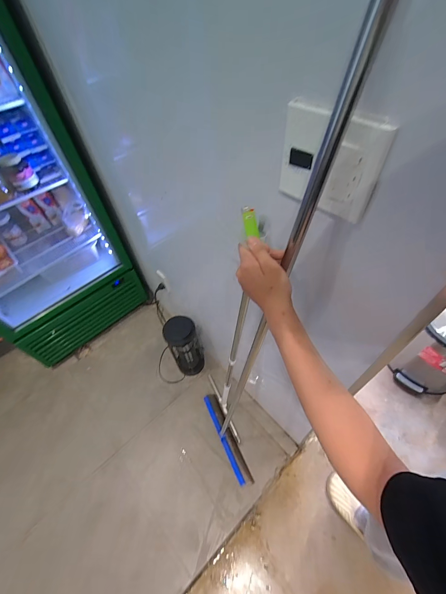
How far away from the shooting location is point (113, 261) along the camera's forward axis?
1488 millimetres

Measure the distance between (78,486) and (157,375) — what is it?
591 mm

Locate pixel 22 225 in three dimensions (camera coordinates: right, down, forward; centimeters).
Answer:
(-99.1, -35.3, 132.1)

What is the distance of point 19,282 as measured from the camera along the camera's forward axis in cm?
125.4

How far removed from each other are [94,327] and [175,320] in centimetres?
64.9

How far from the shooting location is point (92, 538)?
1.108m

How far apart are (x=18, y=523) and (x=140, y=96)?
5.939 ft

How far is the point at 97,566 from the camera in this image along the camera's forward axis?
3.473ft

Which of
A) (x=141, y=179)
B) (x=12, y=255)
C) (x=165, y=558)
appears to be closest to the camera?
(x=165, y=558)

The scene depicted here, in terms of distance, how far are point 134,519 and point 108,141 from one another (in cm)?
175.2

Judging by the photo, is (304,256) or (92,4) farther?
(92,4)

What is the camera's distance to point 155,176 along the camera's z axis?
144.4 cm

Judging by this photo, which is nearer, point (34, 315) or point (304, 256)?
point (304, 256)

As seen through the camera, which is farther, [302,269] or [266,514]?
[266,514]

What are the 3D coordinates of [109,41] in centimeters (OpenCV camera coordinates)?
(-34.5, -77.3, 81.0)

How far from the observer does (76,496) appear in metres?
1.204

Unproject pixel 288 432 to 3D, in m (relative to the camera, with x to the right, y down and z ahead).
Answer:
(0.322, 0.668, 1.315)

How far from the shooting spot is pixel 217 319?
1548 mm

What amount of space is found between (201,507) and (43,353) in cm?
109.2

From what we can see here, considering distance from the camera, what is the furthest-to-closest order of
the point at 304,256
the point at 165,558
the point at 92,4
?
the point at 165,558 → the point at 92,4 → the point at 304,256

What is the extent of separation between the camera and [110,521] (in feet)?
3.760

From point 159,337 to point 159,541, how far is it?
0.947m

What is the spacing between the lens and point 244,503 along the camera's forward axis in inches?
45.98
